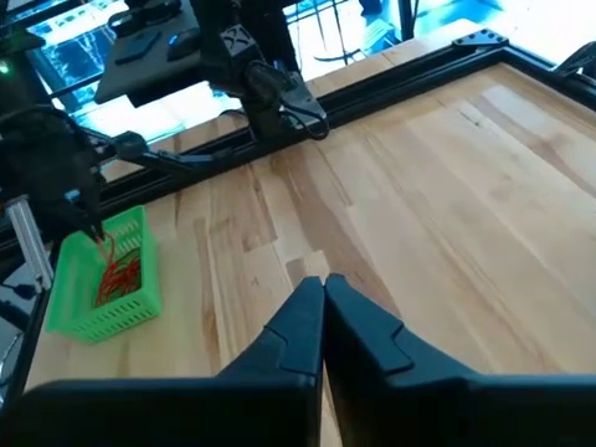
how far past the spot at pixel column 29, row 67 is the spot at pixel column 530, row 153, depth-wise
10.2 cm
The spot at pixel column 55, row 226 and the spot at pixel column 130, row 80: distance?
40.8 cm
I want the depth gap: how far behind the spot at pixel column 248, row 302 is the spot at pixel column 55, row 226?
15.0 cm
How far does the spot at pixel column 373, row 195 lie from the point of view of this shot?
48.9 cm
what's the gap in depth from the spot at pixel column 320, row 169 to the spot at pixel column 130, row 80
29.0 cm
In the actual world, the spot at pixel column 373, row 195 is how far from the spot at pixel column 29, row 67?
37.8 cm
